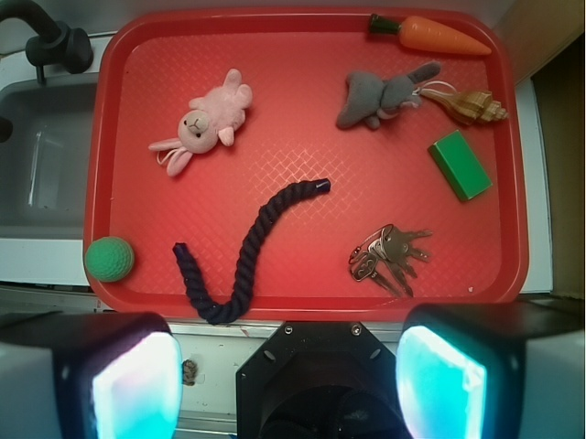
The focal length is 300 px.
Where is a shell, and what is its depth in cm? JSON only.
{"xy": [469, 107], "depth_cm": 27.6}
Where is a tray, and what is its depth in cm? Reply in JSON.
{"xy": [296, 55], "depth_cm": 30.7}
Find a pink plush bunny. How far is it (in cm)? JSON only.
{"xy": [216, 114], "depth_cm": 27.2}
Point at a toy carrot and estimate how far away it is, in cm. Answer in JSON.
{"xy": [422, 34], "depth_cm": 28.9}
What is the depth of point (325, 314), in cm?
26.8
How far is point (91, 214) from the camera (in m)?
0.287
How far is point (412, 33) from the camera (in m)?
0.290
